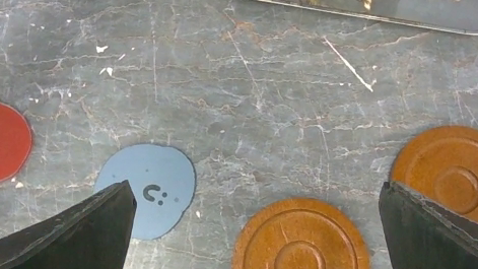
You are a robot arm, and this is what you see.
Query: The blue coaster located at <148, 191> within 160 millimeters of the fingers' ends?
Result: no
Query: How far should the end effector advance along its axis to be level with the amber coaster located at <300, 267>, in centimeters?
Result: Looks like 6.2 centimeters.
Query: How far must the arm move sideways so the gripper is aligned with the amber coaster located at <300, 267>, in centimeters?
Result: About 3.4 centimeters right.
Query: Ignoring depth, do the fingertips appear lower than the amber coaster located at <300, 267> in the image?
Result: No.
